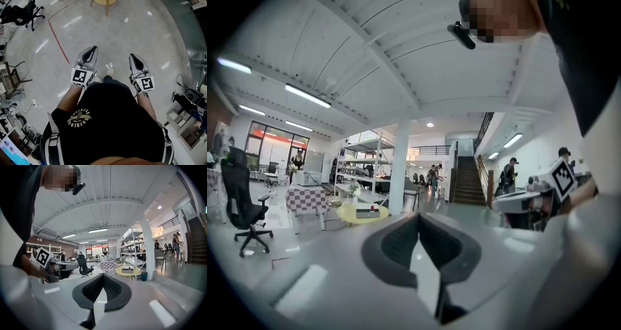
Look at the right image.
Measured from the camera, the surface at (391, 102) is 2.1 metres away.
Measured from the camera, the surface at (441, 190) is 4.3 metres away.
Measured from the camera, the surface at (370, 116) is 2.8 metres away.
Measured from the camera, the distant yellow table @ (346, 216) is 0.8 metres away.
Measured from the camera, the surface at (455, 95) is 1.8 metres away.
Measured from the camera, the surface at (375, 100) is 2.0 metres away.
The estimated depth of the surface at (428, 111) from the camera is 2.1 metres.
The picture puts the surface at (441, 192) at a depth of 4.2 metres.
